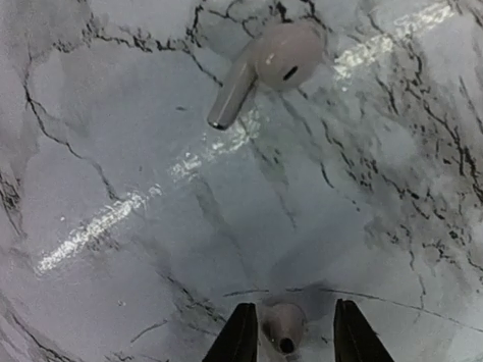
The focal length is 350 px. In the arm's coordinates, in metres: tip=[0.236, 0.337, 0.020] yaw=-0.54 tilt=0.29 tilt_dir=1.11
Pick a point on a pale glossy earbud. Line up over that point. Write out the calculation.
Pale glossy earbud: at (282, 58)
Spot straight below the gripper: (297, 302)
Gap right in the image: about -0.002 m
Gap up in the image: about 0.071 m
Image right, in the arm's axes = (cos(yaw), sin(yaw)) = (cos(-0.54), sin(-0.54)) = (0.858, -0.514)
Image up, in the arm's axes = (-sin(yaw), cos(yaw)) = (0.514, 0.858)
Move = gap right * image right + gap up * image up = -0.002 * (0.858, -0.514) + 0.071 * (0.514, 0.858) = (0.035, 0.062) m
Goal = tip + move = (0.236, 0.337) + (0.035, 0.062) = (0.271, 0.399) m
Length of the move = sqrt(0.035^2 + 0.062^2) = 0.071 m
Lined up before the move (within 0.02 m)? 0.071 >= 0.02, so no
